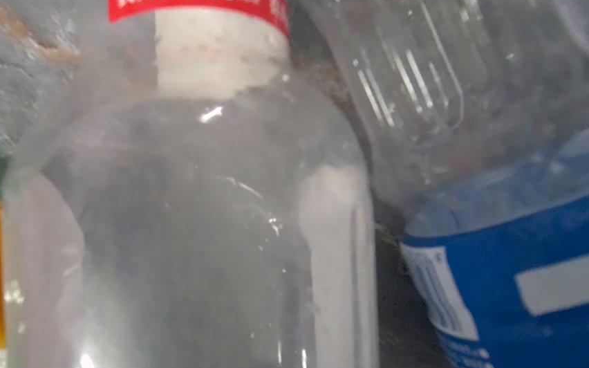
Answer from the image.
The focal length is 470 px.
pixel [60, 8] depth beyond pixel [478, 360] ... 1.2 inches
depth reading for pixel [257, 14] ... 3.2 inches
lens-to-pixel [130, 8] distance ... 3.0 inches
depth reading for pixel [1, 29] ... 4.8 inches
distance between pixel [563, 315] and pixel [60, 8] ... 5.2 inches
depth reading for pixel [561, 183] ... 3.3 inches
